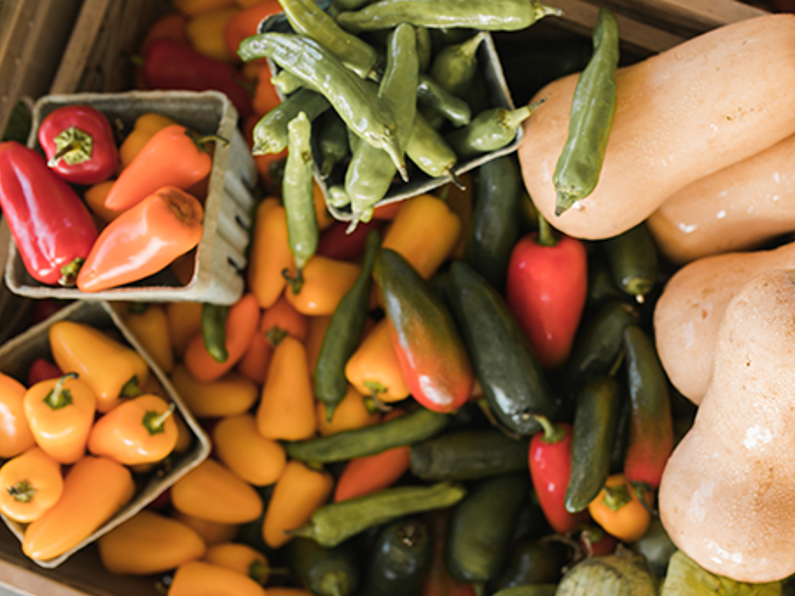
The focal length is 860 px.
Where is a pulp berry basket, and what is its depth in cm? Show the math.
Position in the image: (416, 177)
Endpoints: (315, 142), (521, 128)
Span in pixels = sqrt((521 - 315)**2 + (142 - 128)**2) = 206 px
Real span ~ 13.4 cm
Distance = focal length * real span / span in pixels = 860 * 13.4 / 206 = 55.9 cm
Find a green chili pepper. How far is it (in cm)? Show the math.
Position in the image: (589, 117)
Endpoints: (563, 212), (610, 11)
Span in pixels = sqrt((610 - 563)**2 + (212 - 11)**2) = 206 px
Real span ~ 12.3 cm
Distance = focal length * real span / span in pixels = 860 * 12.3 / 206 = 51.3 cm
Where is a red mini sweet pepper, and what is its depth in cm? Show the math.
Position in the image: (547, 291)
Endpoints: (544, 219), (551, 367)
Span in pixels = sqrt((551 - 544)**2 + (367 - 219)**2) = 148 px
Real span ~ 10.6 cm
Distance = focal length * real span / span in pixels = 860 * 10.6 / 148 = 61.6 cm
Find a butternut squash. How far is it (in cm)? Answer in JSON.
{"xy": [691, 116], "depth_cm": 53.1}
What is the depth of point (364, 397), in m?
0.651
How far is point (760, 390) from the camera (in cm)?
48.1
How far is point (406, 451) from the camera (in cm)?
65.9
